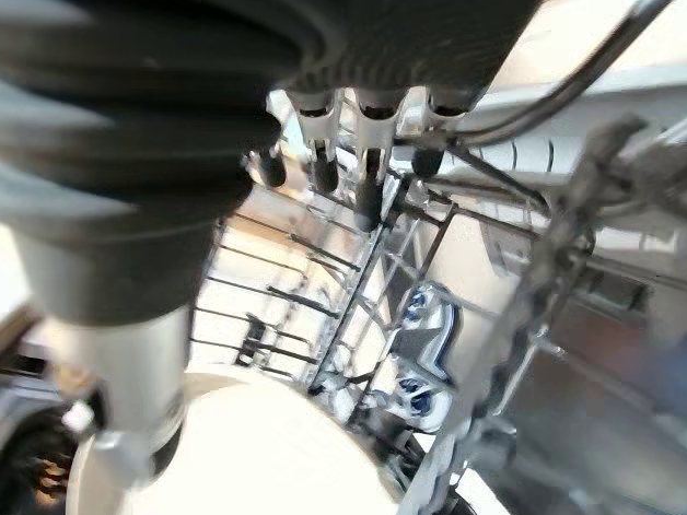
**Question:** Depth reading at point (96, 245) (centimetres)?
**Answer:** approx. 6.0 centimeters

**Question:** the depth at point (418, 25) (centimetres)?
**Answer:** approx. 7.1 centimeters

**Question:** What is the depth value of point (82, 426) (centimetres)?
**Answer:** approx. 9.0 centimeters

**Question:** Need depth of point (63, 342) from the camera. I need it in centimetres.
**Answer:** approx. 7.3 centimeters

**Question:** Using depth, how far is point (418, 25) from point (187, 309) (centimetres)?
**Answer:** approx. 8.0 centimeters

